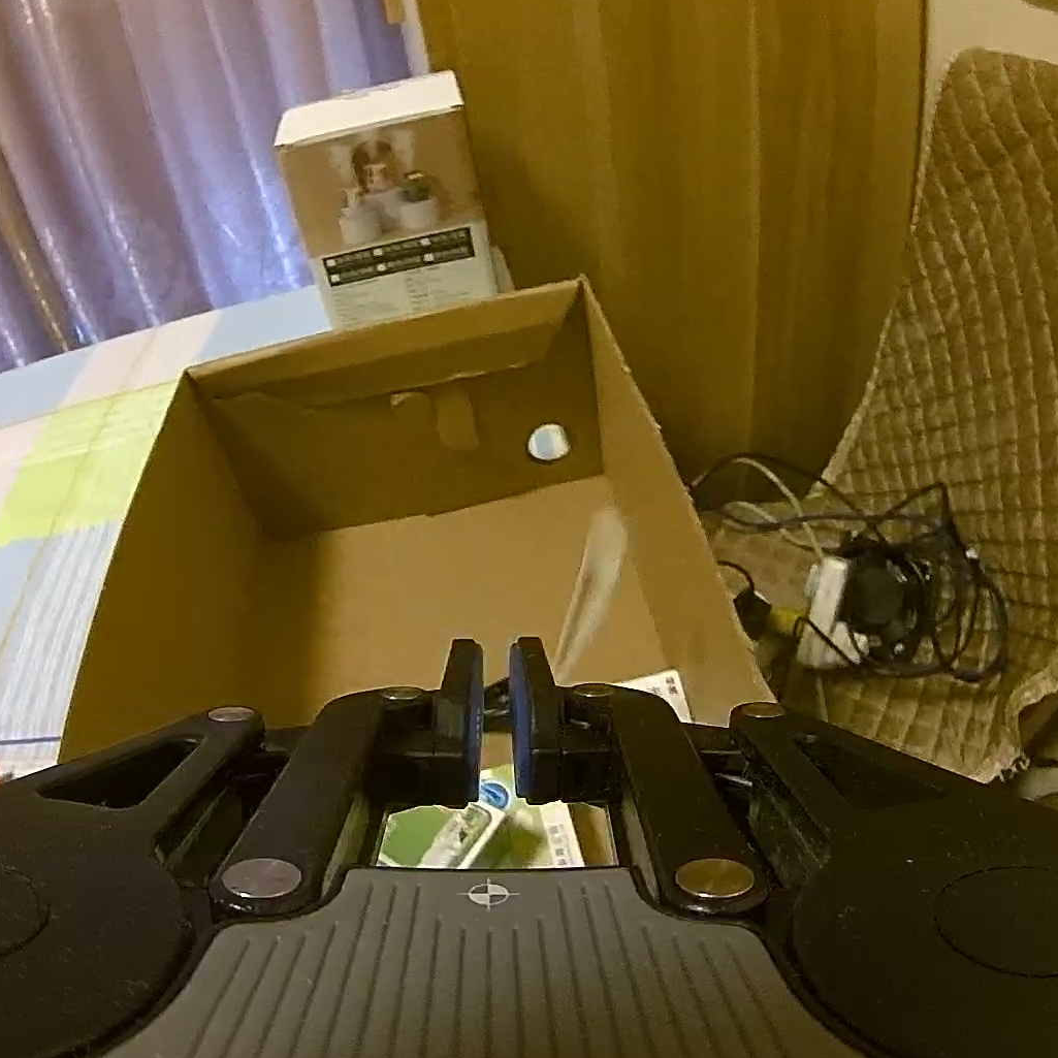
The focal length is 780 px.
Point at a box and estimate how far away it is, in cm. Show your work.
Location: (377, 168)
Edge pixels: (297, 223), (477, 181)
Span in the image = sqrt((477 - 297)**2 + (223 - 181)**2) = 185 px
True span ~ 13.0 cm
Depth = focal length * true span / span in the image = 780 * 13.0 / 185 = 54.8 cm
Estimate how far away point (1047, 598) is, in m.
0.512
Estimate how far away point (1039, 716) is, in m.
0.527
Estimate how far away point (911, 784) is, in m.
0.070
